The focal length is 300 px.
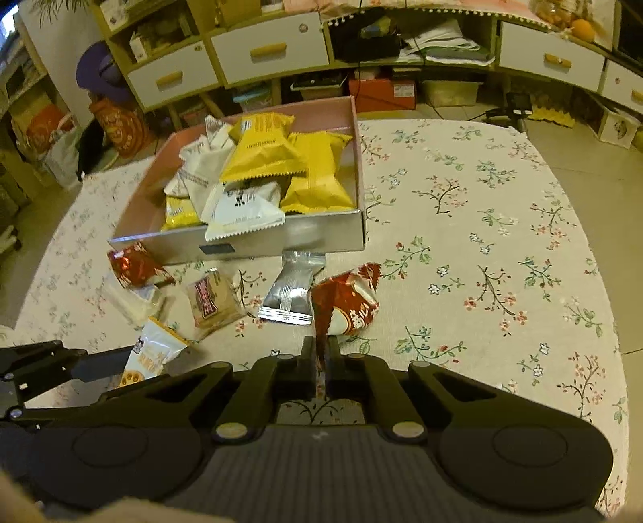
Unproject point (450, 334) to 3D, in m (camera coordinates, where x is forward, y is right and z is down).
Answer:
(0.195, 0.093, 0.043)

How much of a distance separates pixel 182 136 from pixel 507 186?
1.344 feet

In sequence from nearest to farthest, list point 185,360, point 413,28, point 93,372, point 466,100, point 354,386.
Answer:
point 354,386 < point 93,372 < point 185,360 < point 413,28 < point 466,100

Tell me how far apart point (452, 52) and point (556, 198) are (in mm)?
761

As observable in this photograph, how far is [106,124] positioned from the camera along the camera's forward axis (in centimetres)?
100.1

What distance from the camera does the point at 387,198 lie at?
0.896 feet

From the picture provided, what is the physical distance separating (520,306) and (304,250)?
18.2 cm

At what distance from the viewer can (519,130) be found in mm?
720

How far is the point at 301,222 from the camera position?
0.22 meters

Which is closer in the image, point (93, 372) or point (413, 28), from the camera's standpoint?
point (93, 372)

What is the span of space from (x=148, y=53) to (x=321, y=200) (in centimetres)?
110.8

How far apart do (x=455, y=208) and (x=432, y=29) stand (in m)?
0.88

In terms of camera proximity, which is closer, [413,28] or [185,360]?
[185,360]

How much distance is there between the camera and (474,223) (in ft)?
0.79

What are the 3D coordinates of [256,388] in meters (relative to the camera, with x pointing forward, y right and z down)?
(0.075, -0.017, 0.031)

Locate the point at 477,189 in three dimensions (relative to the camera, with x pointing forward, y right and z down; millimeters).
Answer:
(262, 159, -85)

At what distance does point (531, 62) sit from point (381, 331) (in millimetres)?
1053

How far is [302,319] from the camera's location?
216mm

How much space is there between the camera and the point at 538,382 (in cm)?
16.0

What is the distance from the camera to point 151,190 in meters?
0.32

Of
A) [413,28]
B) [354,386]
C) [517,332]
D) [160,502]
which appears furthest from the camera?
[413,28]

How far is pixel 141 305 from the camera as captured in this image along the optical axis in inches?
9.21

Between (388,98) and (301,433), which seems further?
(388,98)
